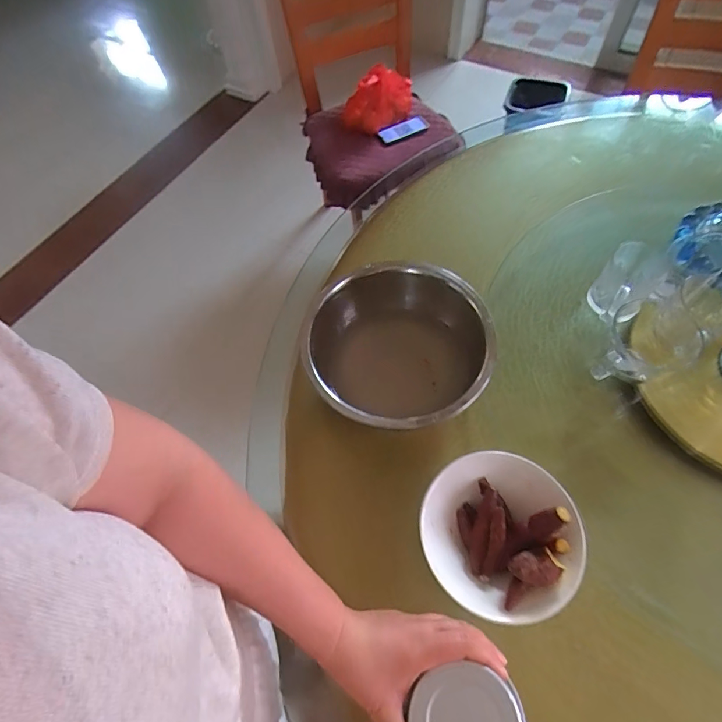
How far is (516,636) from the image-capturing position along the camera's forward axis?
0.52 m

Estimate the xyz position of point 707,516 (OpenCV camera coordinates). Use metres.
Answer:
(0.501, 0.225, 0.618)

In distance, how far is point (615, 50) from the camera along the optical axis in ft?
7.03

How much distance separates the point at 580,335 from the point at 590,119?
0.52 m

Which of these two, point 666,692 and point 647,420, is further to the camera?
point 647,420

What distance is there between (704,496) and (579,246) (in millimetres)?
432

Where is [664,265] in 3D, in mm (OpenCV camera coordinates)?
(433, -136, 611)

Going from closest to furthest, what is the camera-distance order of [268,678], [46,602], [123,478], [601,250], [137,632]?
[46,602], [137,632], [123,478], [268,678], [601,250]

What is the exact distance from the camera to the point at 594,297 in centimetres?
65.0

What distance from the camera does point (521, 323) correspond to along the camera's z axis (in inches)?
27.11

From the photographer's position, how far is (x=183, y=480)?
0.33 metres

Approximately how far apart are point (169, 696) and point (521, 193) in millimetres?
866

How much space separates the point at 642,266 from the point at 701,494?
0.34 meters

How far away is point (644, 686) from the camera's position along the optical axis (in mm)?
468

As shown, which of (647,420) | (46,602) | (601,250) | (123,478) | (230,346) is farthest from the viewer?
(230,346)

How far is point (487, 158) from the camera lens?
86.6cm

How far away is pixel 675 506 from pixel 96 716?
743 millimetres

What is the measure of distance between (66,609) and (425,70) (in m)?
2.53

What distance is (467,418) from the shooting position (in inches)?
24.49

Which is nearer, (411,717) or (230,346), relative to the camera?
(411,717)

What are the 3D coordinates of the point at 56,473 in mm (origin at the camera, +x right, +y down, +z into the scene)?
(-152, 56, 213)

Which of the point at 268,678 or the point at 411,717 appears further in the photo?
the point at 268,678

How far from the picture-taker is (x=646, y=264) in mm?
618
